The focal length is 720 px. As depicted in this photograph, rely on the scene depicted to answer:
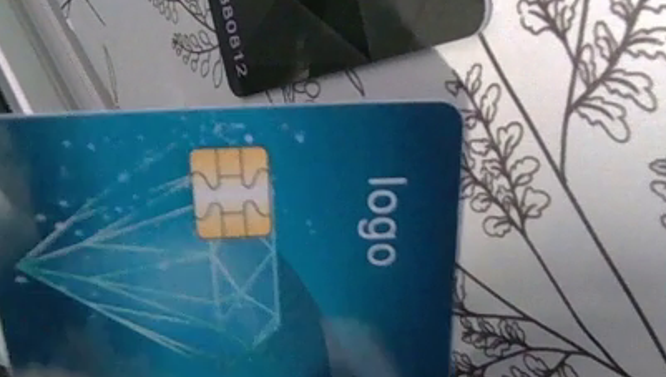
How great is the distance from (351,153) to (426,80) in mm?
13

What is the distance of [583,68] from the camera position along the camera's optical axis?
6.6 centimetres

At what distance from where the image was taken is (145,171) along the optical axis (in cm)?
7.8

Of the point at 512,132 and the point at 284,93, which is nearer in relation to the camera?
the point at 512,132

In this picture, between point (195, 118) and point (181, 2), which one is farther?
point (181, 2)

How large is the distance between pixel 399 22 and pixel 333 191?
0.022 meters

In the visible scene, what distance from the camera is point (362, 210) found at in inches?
3.17

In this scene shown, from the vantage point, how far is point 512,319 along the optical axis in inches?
3.22

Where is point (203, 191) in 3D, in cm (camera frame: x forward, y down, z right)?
(7.9, 0.0, -1.4)

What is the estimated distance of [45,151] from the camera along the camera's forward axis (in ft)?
0.253

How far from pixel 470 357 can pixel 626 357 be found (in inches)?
0.88

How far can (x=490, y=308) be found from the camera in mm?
84

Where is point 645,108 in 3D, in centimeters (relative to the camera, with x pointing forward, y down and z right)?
(6.2, -0.7, 2.8)

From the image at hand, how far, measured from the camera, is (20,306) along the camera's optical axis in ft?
0.282

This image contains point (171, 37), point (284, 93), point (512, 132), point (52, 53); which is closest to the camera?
point (512, 132)

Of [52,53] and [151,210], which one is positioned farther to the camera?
[52,53]

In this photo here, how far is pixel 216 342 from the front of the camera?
8.7cm

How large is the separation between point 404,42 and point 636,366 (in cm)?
4.4

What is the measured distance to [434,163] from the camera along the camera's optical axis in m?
0.079

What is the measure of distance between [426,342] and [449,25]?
0.039 m

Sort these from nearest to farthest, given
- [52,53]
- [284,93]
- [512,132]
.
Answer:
1. [512,132]
2. [284,93]
3. [52,53]

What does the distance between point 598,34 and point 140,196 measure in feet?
0.164

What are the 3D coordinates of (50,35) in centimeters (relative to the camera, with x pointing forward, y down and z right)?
(17.5, -3.7, -6.8)
